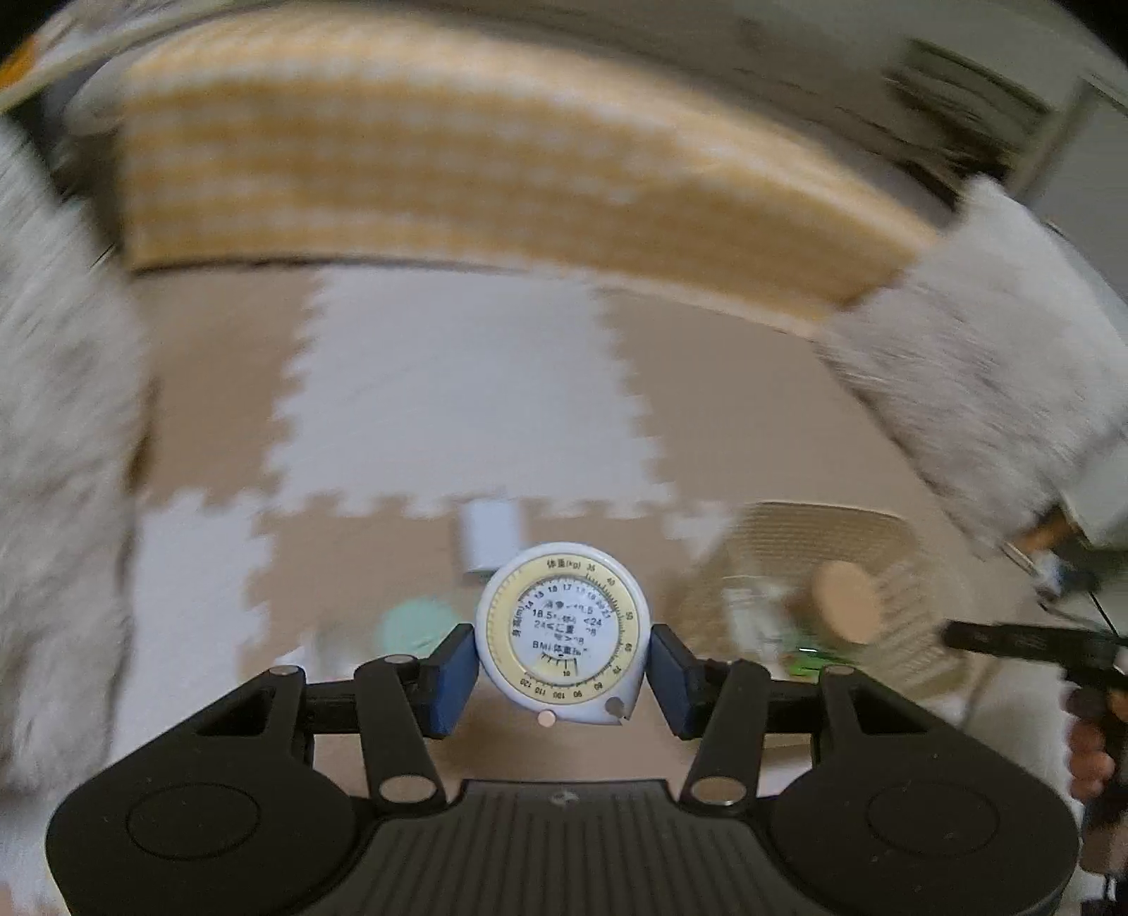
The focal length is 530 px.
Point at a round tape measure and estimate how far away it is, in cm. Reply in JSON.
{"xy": [562, 624], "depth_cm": 14.5}
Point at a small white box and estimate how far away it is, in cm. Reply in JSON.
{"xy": [491, 526], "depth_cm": 32.0}
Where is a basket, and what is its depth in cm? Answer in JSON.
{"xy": [777, 545], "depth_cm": 33.1}
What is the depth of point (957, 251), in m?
0.442
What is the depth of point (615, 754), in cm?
28.2
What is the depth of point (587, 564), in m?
0.150
